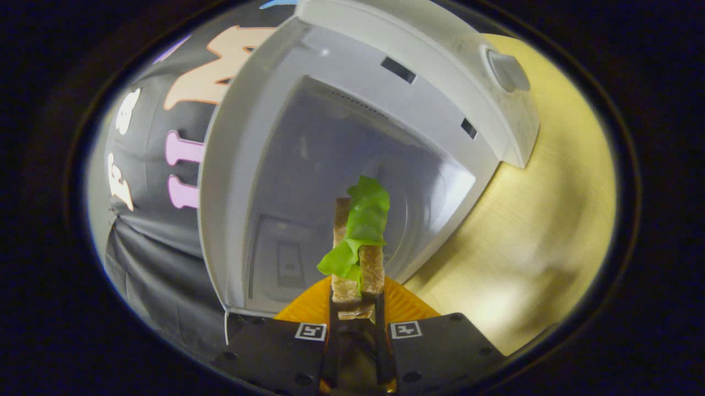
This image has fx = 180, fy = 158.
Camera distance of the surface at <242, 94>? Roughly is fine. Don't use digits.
six centimetres
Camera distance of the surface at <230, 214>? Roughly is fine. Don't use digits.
nine centimetres
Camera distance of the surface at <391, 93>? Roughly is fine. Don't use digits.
nine centimetres
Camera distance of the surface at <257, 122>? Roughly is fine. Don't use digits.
eight centimetres
